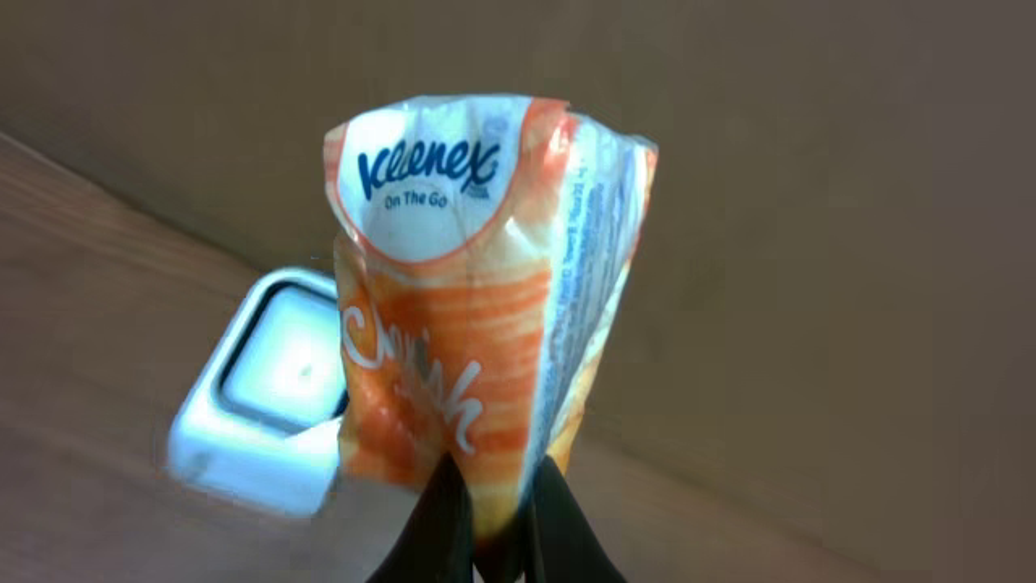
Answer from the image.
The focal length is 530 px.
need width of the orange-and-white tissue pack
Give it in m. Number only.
0.050
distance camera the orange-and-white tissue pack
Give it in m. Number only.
0.076
